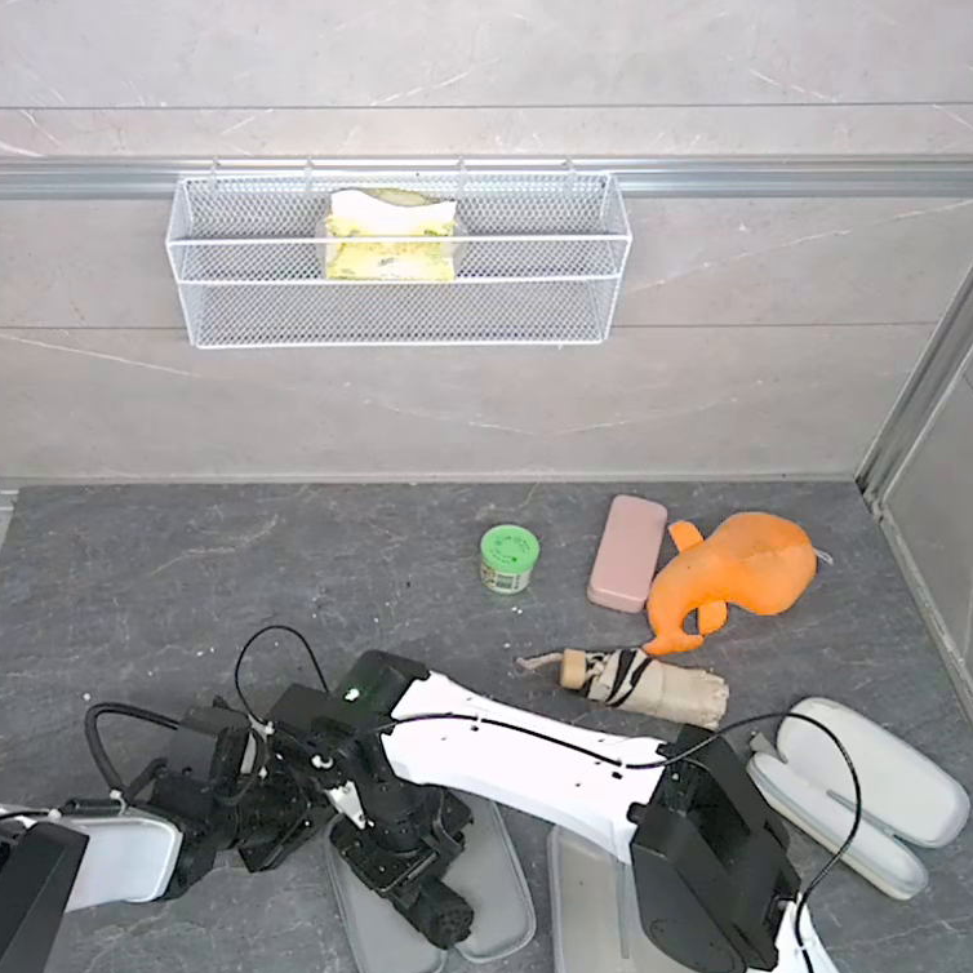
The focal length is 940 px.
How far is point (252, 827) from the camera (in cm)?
81.0
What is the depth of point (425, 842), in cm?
73.5
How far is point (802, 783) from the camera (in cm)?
96.6
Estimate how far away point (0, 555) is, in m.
1.166
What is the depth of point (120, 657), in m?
1.067
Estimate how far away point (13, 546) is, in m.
1.176
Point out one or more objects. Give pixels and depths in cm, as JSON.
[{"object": "orange watering can", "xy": [763, 561], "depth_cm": 105.6}, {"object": "green lidded jar", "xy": [510, 551], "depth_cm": 110.2}]
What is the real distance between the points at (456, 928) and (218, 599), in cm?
48.5
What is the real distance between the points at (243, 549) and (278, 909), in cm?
45.0
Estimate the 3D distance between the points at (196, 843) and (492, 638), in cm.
47.4
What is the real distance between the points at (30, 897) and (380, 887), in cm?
32.8
